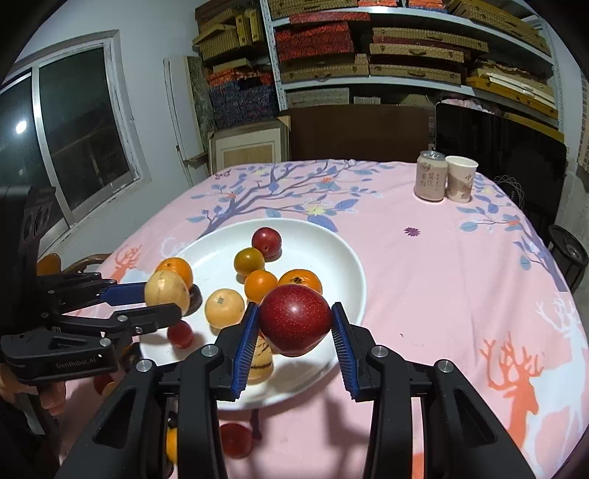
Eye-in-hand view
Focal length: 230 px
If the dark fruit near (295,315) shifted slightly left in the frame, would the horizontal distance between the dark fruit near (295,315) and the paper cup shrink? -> no
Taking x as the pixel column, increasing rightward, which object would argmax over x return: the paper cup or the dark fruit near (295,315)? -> the paper cup
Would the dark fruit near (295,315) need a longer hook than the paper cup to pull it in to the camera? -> no
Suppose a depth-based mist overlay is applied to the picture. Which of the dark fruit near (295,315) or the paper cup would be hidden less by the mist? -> the dark fruit
